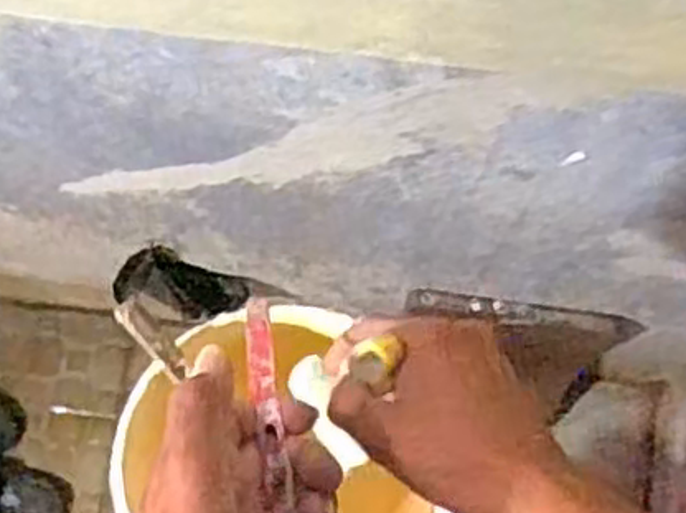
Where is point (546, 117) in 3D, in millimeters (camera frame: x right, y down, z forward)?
(164, -112, 855)

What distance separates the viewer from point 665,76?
0.74 metres

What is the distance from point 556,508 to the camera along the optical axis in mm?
410

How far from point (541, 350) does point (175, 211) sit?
81.6 cm

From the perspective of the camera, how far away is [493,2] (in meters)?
0.68

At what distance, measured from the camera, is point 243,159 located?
1051mm

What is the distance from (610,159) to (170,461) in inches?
24.95

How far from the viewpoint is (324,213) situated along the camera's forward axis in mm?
1174

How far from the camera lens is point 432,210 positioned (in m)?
1.11

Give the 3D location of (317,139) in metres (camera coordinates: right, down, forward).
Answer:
(-0.024, -0.108, 0.969)

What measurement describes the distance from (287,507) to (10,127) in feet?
2.38

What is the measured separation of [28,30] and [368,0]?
0.29m

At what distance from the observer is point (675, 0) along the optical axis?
0.65 m

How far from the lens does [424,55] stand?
30.54 inches

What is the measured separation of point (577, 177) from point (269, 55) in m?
0.32

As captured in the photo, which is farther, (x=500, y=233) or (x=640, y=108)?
(x=500, y=233)

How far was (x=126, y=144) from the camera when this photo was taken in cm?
107.0

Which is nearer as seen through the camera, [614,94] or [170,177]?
[614,94]

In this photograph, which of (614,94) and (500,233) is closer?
(614,94)

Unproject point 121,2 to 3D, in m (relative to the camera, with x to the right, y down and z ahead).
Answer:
(-0.162, -0.185, 0.766)

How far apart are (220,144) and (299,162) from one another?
79mm
